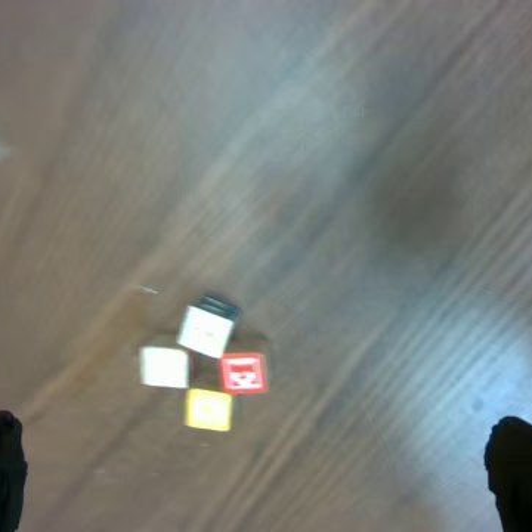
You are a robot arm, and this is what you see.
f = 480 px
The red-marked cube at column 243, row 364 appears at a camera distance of 0.329 metres.
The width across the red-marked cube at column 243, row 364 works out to 0.031 metres.
